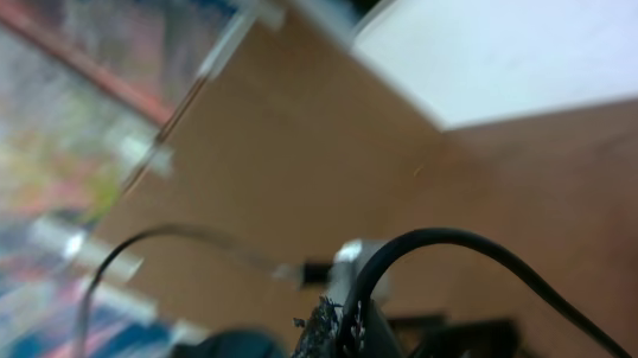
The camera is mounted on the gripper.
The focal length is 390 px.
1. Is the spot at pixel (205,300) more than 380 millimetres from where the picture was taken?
Yes.
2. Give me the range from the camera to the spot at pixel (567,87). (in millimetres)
Roughly 654 millimetres from the viewpoint.
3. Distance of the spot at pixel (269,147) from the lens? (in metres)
That's 0.959 metres.
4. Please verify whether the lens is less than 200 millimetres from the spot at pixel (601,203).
No.
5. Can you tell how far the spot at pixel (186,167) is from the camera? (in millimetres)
About 913 millimetres from the camera.
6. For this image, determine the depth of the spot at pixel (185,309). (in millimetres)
It's 924 millimetres away.
